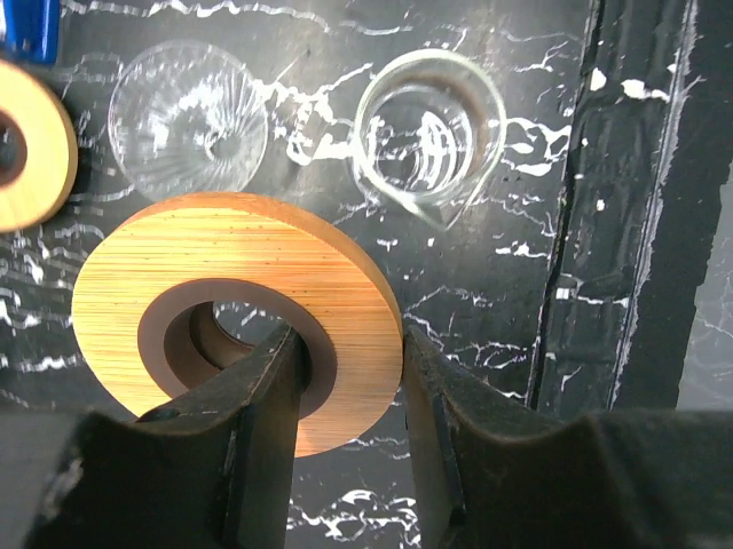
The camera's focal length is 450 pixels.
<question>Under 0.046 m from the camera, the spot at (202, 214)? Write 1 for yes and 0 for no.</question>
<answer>0</answer>
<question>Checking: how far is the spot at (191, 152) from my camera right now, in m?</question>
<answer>The camera is separated from the spot at (191, 152) by 0.345 m.</answer>
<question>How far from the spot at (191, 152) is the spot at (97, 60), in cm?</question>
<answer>The distance from the spot at (97, 60) to the spot at (191, 152) is 9.6 cm.</answer>
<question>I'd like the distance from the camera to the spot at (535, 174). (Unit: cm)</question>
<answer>The spot at (535, 174) appears at a camera distance of 34.7 cm.</answer>
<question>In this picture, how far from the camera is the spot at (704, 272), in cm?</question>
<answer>The camera is separated from the spot at (704, 272) by 36.1 cm.</answer>
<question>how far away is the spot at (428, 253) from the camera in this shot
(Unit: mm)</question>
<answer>The spot at (428, 253) sits 358 mm from the camera.</answer>
